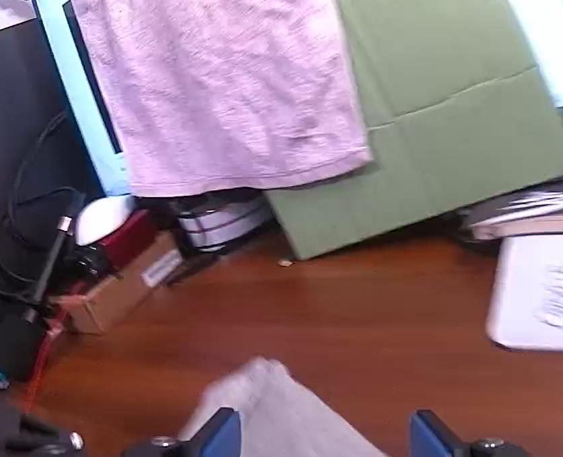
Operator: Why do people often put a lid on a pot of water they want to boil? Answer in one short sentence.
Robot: A lid traps heat so the water boils faster.
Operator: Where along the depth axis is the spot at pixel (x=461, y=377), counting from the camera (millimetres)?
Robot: Along the camera's viewing axis, the spot at pixel (x=461, y=377) is 299 millimeters out.
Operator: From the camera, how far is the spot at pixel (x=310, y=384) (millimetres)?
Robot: Seen from the camera, the spot at pixel (x=310, y=384) lies at a depth of 350 millimeters.
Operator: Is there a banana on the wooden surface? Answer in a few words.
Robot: No, there isn't.
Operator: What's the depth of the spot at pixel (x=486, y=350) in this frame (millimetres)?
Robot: The depth of the spot at pixel (x=486, y=350) is 313 millimeters.
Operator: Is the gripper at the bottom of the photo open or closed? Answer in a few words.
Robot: It is open.
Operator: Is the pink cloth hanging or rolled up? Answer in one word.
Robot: Hanging
